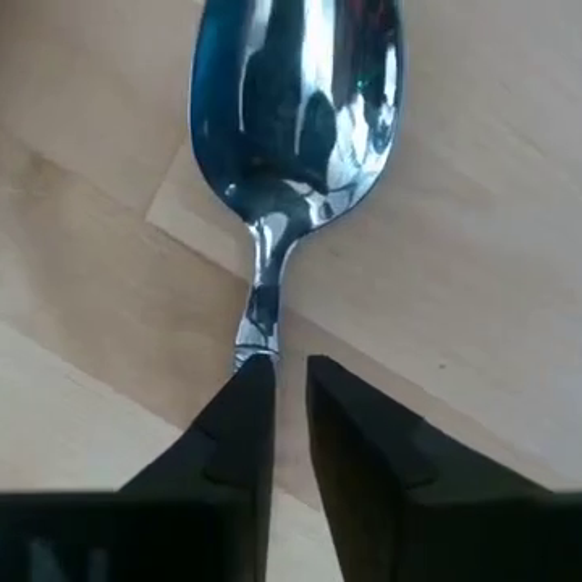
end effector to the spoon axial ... 1.3cm.
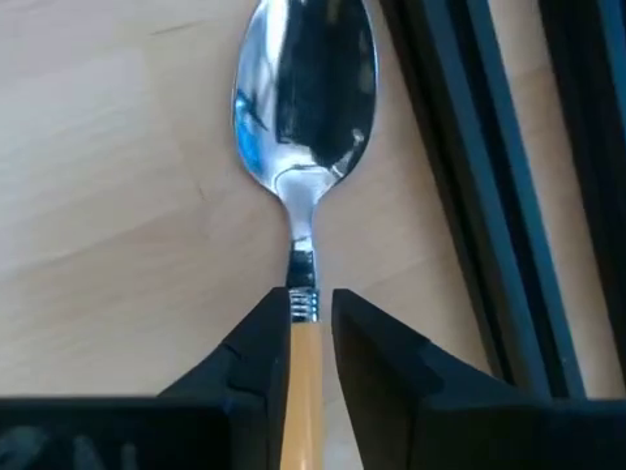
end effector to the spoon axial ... 4.0cm.
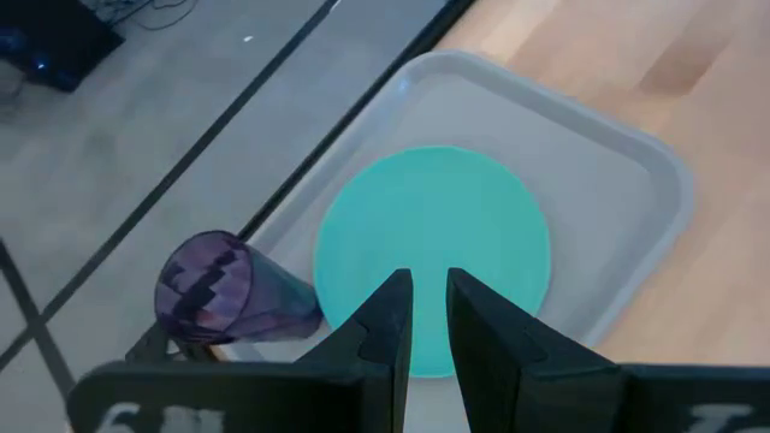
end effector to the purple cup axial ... 19.5cm.
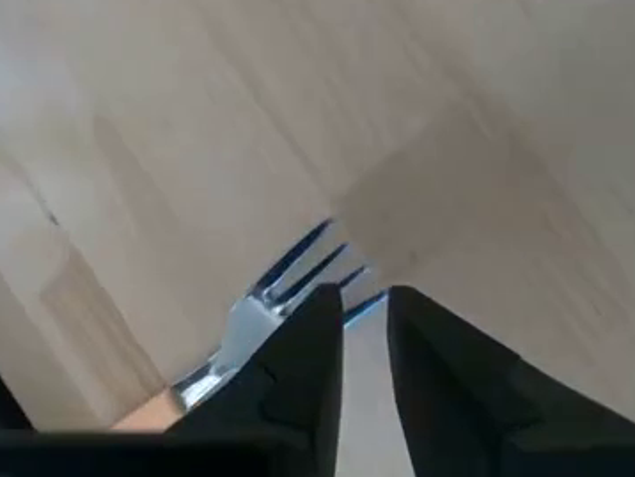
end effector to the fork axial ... 3.9cm.
